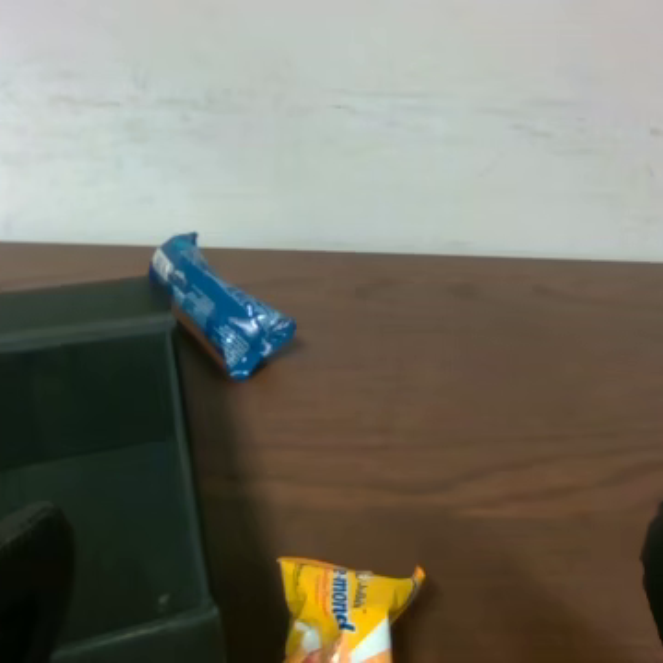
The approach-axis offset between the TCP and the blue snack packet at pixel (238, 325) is 314 mm.
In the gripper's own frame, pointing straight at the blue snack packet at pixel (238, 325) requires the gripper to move down.
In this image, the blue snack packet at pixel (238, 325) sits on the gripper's left.
